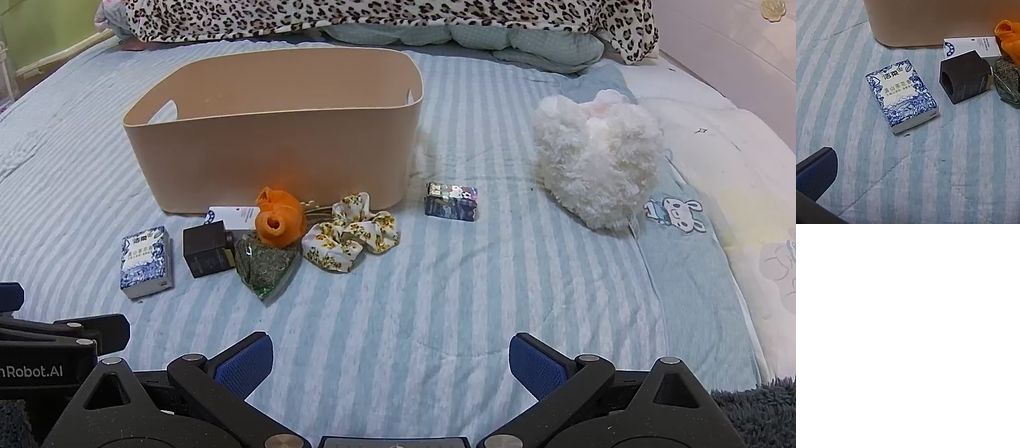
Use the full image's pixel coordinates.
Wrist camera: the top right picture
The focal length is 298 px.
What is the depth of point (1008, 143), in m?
0.265
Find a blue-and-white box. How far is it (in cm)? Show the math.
Location: (902, 96)
Endpoints: (880, 106), (924, 84)
Span in pixels = √((924 − 880)² + (106 − 84)²) = 49 px
True span ≈ 4.7 cm
Distance from the camera = focal length × true span ÷ span in pixels = 298 × 4.7 ÷ 49 = 28.6 cm
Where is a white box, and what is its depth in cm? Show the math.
Location: (971, 47)
Endpoints: (943, 52), (999, 49)
Span in pixels = √((999 − 943)² + (52 − 49)²) = 56 px
True span ≈ 6.1 cm
Distance from the camera = focal length × true span ÷ span in pixels = 298 × 6.1 ÷ 56 = 32.5 cm
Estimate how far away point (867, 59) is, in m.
0.328
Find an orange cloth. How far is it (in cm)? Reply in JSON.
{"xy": [1017, 44], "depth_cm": 28.9}
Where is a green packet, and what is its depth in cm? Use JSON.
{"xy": [1019, 88], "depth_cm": 27.8}
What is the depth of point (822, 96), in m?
0.293
